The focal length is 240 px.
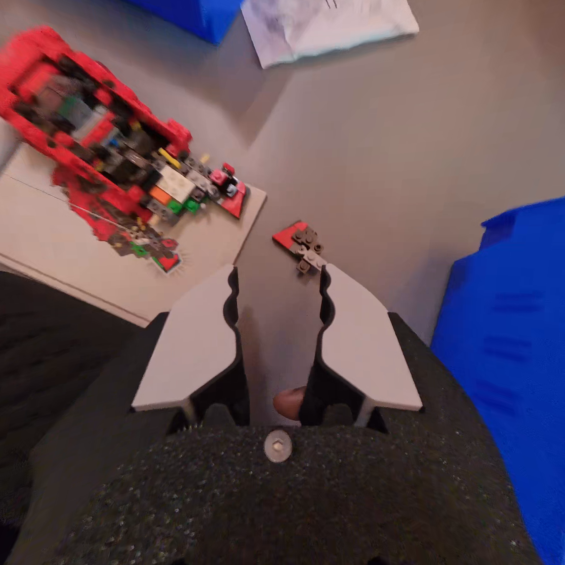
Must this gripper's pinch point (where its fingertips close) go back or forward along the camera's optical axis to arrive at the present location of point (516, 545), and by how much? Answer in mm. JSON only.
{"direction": "back", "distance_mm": 103}

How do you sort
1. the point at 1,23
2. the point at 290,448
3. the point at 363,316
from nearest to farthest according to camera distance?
the point at 290,448 → the point at 363,316 → the point at 1,23

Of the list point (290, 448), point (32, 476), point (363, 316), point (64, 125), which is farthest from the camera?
point (64, 125)

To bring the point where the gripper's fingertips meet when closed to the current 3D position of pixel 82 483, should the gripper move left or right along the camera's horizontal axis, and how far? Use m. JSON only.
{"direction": "left", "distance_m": 0.038}

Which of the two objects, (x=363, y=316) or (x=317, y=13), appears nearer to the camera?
(x=363, y=316)

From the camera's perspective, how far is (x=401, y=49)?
0.200 metres

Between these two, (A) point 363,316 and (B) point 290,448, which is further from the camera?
(A) point 363,316

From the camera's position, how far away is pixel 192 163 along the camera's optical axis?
0.534 feet

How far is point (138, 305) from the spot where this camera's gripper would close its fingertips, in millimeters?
106

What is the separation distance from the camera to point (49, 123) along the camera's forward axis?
0.152 metres

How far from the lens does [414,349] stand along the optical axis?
7.6 centimetres

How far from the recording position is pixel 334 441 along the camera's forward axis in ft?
0.165

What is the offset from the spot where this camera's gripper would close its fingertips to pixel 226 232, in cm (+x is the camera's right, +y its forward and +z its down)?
(-4.0, 3.2, -2.8)

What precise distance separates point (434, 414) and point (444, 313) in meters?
0.136

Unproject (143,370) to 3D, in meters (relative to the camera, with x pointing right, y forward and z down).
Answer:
(-0.041, 0.070, 0.026)

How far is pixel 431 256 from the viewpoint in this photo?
0.183m

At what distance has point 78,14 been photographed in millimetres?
189

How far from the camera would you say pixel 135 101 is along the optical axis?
0.510ft

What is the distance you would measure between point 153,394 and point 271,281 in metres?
0.119

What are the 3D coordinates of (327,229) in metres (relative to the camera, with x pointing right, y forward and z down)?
(0.035, 0.181, -0.041)

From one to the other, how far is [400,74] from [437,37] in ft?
0.160

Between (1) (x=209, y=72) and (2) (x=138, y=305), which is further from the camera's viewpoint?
(1) (x=209, y=72)

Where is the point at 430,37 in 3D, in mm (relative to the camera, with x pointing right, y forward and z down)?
(127, 202, -209)

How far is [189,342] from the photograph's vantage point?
0.078 metres

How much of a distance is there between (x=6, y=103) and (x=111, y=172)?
0.200 feet

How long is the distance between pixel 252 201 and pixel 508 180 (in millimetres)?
207

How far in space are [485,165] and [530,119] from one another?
60 mm
